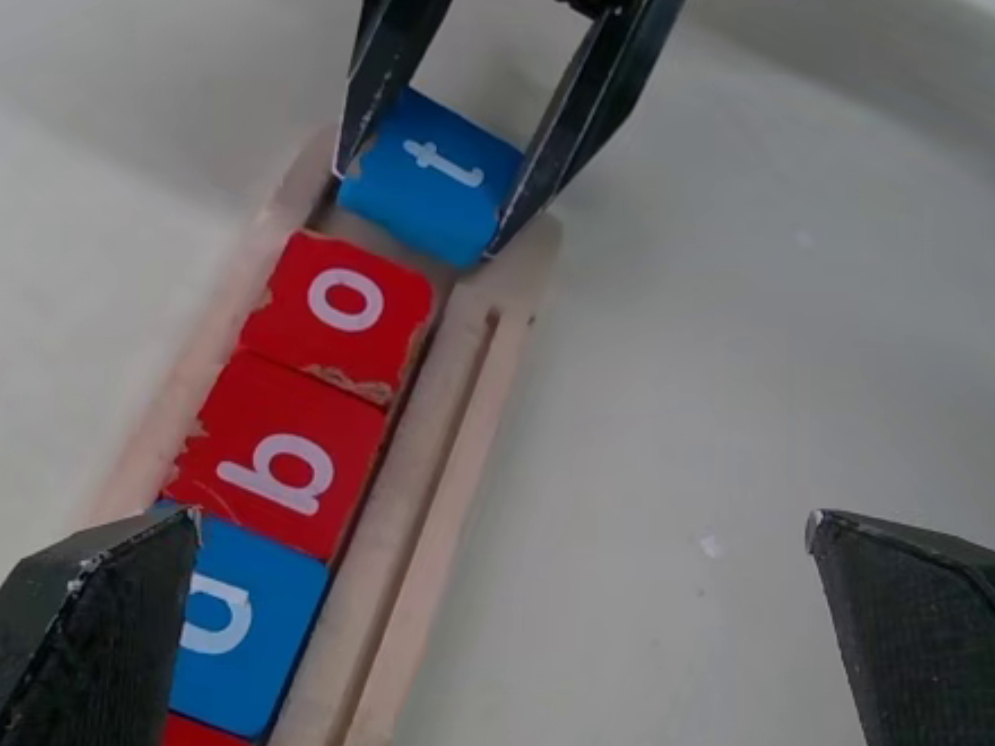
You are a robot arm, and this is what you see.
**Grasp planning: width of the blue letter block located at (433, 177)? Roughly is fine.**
Around 3 cm.

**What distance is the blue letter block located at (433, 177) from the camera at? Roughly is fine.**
Around 18 cm.

